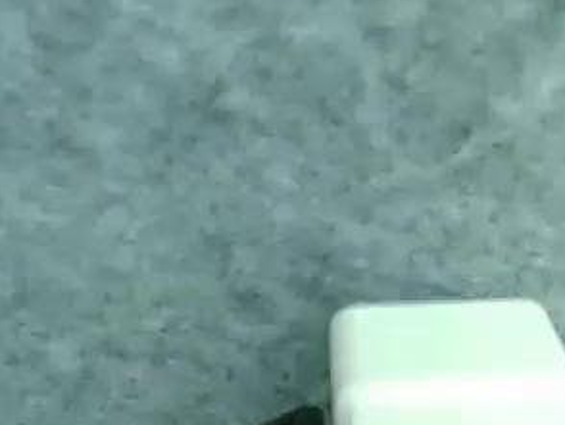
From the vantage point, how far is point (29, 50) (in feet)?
0.400

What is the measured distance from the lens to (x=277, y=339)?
142 millimetres

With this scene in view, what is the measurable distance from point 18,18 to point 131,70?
0.015 metres

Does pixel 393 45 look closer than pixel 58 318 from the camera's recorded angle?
Yes

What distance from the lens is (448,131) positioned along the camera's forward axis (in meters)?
0.120

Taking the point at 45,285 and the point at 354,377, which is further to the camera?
the point at 45,285

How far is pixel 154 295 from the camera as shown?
140mm

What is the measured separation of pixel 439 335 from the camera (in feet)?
0.375

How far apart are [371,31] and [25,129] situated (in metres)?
0.050

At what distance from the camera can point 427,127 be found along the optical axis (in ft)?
0.394

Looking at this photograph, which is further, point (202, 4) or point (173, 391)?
point (173, 391)

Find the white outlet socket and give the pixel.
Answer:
(450, 372)

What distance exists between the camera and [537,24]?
0.111 meters

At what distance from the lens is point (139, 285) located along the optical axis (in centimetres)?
13.9

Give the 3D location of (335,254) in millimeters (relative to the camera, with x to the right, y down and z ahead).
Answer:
(8, 6, 132)

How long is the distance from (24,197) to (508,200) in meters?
0.071

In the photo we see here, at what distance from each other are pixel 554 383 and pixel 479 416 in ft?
0.034

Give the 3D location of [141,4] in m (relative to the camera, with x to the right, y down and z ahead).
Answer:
(-0.018, -0.026, 0.117)
